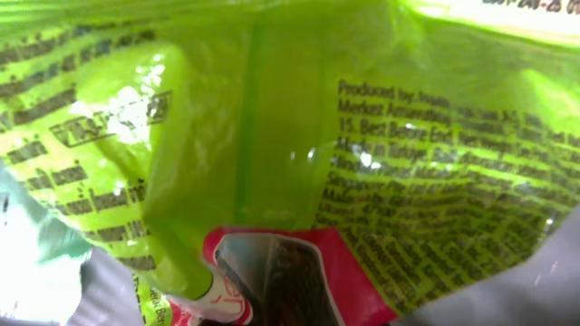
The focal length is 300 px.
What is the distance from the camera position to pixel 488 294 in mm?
107

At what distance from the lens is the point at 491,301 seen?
10.7 centimetres

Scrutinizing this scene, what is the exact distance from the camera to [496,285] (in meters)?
0.10

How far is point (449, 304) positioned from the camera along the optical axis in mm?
109

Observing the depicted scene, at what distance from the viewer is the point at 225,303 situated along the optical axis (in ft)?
0.22

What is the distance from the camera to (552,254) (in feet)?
0.32

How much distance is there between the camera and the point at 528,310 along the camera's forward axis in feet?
0.34

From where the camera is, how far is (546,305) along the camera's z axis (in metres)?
0.10
